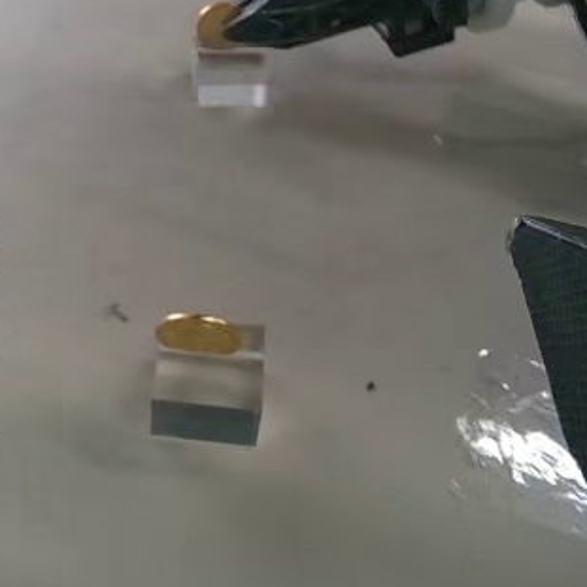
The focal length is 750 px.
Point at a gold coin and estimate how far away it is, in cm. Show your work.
Pixel: (206, 335)
Edge pixels: (157, 330), (240, 338)
Span in pixels = sqrt((240 - 157)^2 + (338 - 330)^2) = 83 px
True span: about 2.2 cm
Depth = focal length * true span / span in pixels = 750 * 2.2 / 83 = 19.9 cm
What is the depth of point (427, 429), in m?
0.202
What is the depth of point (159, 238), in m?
0.255
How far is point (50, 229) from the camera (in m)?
0.256
